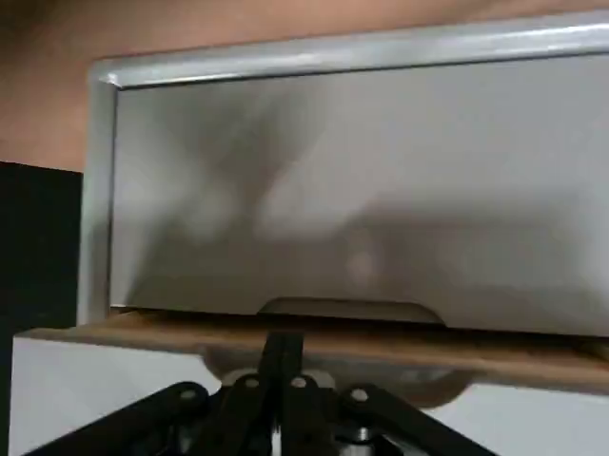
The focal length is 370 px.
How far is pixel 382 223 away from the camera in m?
0.209

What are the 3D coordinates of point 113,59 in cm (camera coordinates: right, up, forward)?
(-12.7, 11.5, 24.1)

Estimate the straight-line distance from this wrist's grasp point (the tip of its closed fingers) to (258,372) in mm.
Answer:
41

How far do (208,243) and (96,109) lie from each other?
12.2cm

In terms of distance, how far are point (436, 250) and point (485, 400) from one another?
8.7 cm

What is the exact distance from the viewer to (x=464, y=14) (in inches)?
7.37

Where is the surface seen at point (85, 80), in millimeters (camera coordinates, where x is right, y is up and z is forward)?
(-164, 114, 272)

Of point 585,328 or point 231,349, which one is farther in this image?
point 585,328

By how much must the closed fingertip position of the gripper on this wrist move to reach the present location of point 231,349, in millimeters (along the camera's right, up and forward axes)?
(-24, 0, 4)

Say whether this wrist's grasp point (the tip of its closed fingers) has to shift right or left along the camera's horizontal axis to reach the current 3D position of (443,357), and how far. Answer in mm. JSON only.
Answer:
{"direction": "right", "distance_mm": 67}

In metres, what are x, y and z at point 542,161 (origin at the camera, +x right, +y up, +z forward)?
(0.125, 0.038, 0.193)

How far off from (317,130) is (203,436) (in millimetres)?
178

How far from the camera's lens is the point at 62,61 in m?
0.243

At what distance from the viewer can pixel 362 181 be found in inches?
8.38

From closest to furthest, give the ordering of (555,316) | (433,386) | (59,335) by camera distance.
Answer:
1. (433,386)
2. (59,335)
3. (555,316)

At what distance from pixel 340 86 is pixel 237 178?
8.3 cm

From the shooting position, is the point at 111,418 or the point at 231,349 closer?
the point at 111,418

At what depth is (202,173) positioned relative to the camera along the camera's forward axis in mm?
234

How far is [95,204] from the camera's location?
0.246m

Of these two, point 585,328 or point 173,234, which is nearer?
point 585,328

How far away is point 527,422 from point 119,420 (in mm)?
133

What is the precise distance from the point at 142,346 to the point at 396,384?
108 millimetres

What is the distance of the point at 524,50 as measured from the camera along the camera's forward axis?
0.638 ft

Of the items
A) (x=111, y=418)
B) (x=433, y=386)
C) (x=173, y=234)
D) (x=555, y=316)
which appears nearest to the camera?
(x=111, y=418)

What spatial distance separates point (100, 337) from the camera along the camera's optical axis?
0.545 ft

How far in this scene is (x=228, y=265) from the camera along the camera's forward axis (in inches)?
8.97

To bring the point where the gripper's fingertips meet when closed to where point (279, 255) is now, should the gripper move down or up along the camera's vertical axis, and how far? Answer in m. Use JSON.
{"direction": "up", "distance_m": 0.038}
